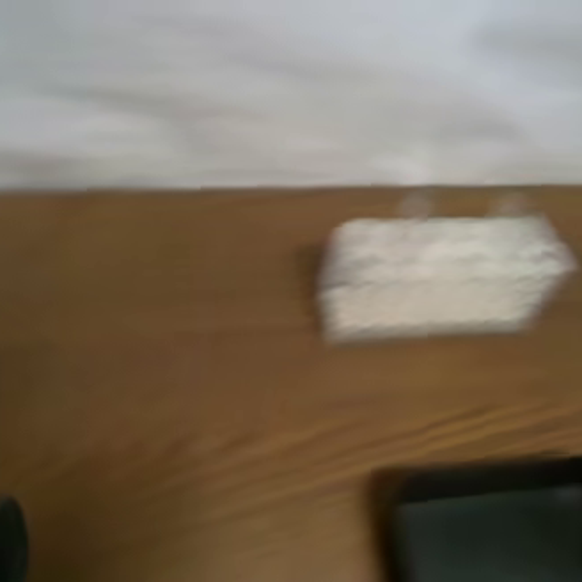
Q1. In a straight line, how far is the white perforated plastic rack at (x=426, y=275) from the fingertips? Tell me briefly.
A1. That's about 35cm.

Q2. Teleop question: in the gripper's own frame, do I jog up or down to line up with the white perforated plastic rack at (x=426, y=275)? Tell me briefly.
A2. It's down.

